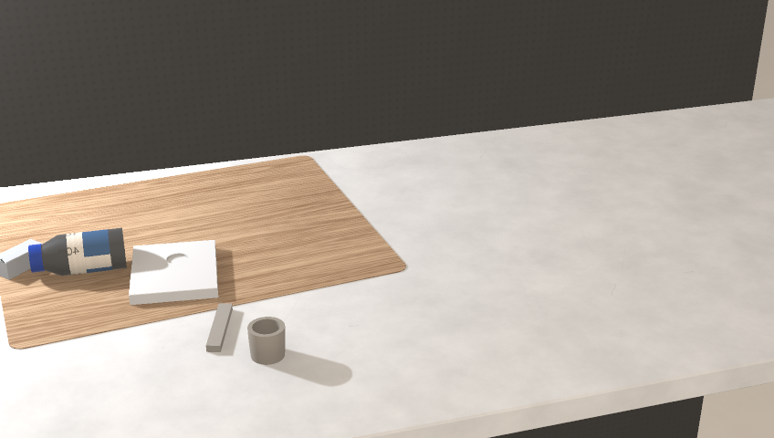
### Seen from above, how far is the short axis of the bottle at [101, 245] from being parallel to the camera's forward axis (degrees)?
15

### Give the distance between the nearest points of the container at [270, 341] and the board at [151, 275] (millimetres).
105

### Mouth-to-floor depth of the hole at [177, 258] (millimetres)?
3

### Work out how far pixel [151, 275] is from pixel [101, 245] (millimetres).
63

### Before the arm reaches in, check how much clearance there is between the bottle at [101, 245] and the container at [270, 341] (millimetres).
209

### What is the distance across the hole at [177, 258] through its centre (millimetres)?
24

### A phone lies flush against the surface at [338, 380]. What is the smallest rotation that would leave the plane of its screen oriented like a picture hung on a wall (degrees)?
90

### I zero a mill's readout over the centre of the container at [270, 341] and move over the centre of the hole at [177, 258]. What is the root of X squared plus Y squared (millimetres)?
205

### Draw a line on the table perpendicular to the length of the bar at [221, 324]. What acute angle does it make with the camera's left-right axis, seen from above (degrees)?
1

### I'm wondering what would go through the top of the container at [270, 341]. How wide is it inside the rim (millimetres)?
27

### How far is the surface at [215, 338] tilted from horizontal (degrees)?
0

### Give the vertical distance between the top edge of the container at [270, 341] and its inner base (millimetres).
30

